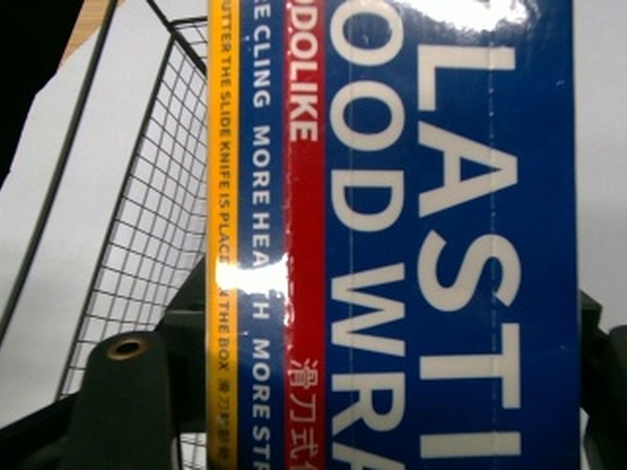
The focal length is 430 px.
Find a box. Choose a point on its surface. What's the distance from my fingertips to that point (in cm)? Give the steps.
Where the fingertips would meet: at (360, 259), depth ≈ 11.2 cm
Box: at (392, 300), depth ≈ 5.6 cm
Forward = object depth − fingertip depth = 5.6 − 11.2 = -5.6 cm
Right of the fingertips ≈ 0.0 cm
Down from the fingertips ≈ 0.2 cm
Distance = √(forward² + right² + down²) = √((-5.6)² + 0.0² + 0.2²) = 5.6 cm
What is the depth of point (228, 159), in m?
0.06
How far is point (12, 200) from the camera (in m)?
0.36
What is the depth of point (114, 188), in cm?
33.5
